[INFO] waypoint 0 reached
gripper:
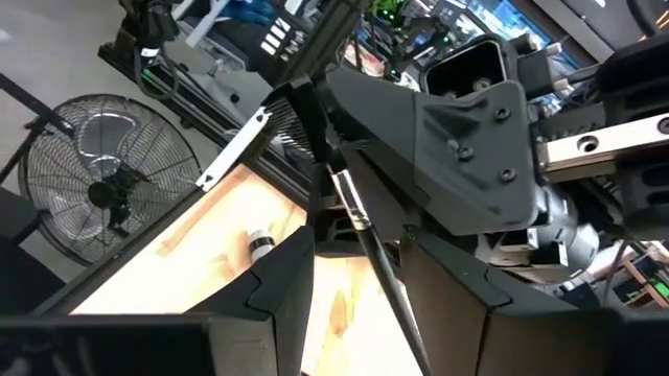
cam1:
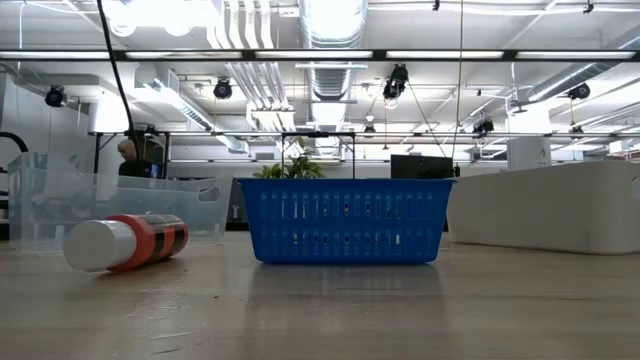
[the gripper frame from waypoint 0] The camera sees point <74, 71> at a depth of 66.0 in.
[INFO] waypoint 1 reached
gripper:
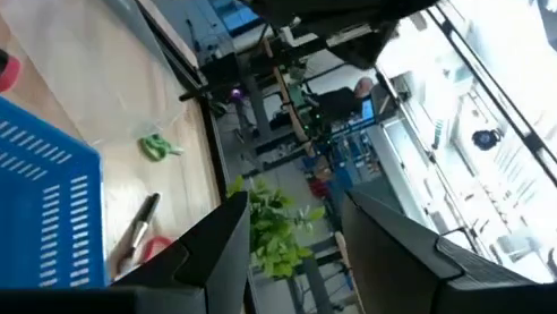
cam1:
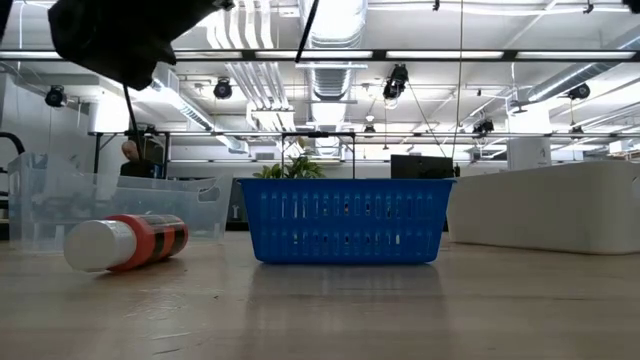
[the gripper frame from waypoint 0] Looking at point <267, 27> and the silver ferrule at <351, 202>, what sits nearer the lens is the silver ferrule at <351, 202>.
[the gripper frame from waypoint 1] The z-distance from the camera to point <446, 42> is 140.9 in.
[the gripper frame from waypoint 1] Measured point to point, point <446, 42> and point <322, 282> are 100.4 in apart.
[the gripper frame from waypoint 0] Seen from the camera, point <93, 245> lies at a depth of 40.8 in.
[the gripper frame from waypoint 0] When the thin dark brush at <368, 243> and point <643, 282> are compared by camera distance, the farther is point <643, 282>.
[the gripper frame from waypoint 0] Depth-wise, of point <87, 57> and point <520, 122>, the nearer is point <520, 122>.
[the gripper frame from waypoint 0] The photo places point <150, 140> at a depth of 38.7 in.
